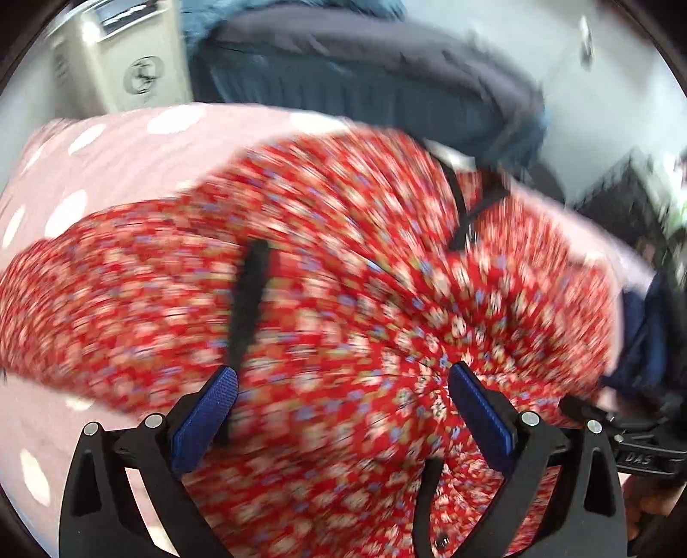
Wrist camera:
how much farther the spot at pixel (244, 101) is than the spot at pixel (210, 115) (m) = 0.48
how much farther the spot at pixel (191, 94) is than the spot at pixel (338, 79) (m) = 0.15
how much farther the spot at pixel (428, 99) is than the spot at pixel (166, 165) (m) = 0.30
